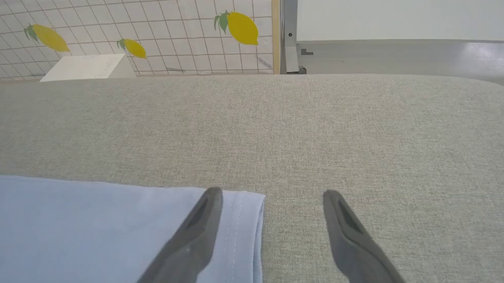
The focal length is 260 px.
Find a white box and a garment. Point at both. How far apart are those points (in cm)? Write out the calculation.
White box: pixel (88, 67), depth ≈ 75.4 cm
Garment: pixel (61, 255), depth ≈ 16.6 cm
Difference across the image ≈ 54.1 cm
Depth difference = 75.4 - 16.6 = 58.8 cm
Distance = √(difference across the image² + depth difference²) = √(54.1² + 58.8²) = 79.9 cm
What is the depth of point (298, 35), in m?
0.892
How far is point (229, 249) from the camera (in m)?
0.165
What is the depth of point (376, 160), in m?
0.209
